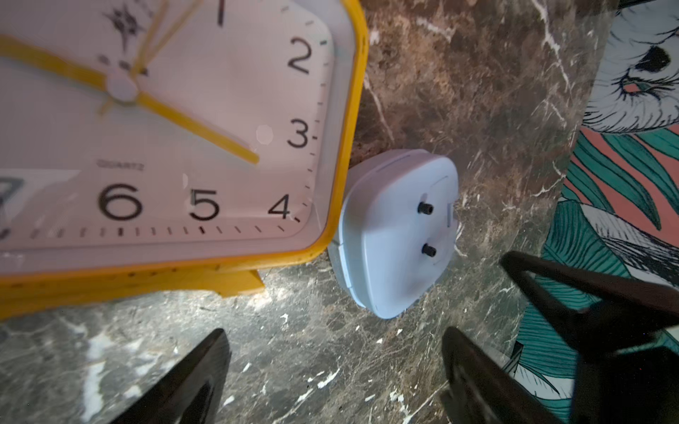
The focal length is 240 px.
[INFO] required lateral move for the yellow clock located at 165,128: Left
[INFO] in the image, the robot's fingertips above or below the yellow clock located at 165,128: Below
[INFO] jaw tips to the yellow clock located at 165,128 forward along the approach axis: 1 centimeter
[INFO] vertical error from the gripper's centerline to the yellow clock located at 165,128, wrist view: Up by 8 centimeters
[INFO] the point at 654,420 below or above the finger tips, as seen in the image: Below
